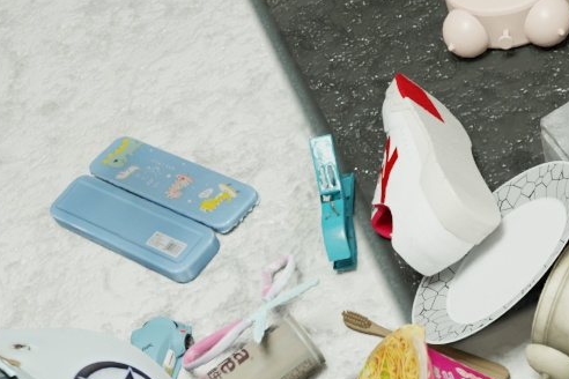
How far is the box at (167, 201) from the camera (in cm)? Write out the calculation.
Endpoints: (72, 181), (218, 251)
Physical size ≈ 16.3 cm
Size in the image = √((218 - 72)² + (251 - 181)²) = 162 px
Focal length ≈ 1060 px
Depth = focal length × physical size / size in the image = 1060 × 16.3 / 162 = 106.7 cm
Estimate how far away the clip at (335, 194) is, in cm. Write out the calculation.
Endpoints: (326, 133), (347, 271)
Physical size ≈ 12.9 cm
Size in the image = √((347 - 326)² + (271 - 133)²) = 140 px
Depth = focal length × physical size / size in the image = 1060 × 12.9 / 140 = 97.7 cm
